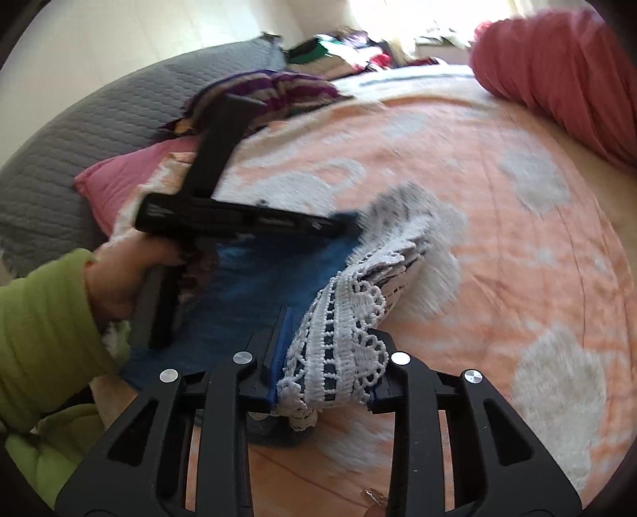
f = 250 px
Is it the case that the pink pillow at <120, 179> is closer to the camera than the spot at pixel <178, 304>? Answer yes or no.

no

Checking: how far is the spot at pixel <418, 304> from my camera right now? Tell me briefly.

Approximately 15.8 centimeters.

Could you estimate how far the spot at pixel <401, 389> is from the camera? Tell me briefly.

The depth is 6.7 centimeters.

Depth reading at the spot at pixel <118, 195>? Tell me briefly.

The depth is 56.6 centimeters.

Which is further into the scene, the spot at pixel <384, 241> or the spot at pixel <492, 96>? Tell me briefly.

The spot at pixel <492, 96> is deeper.

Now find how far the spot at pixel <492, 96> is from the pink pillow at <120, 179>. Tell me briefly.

117.3 centimeters

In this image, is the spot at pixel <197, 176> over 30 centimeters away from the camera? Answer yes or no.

no

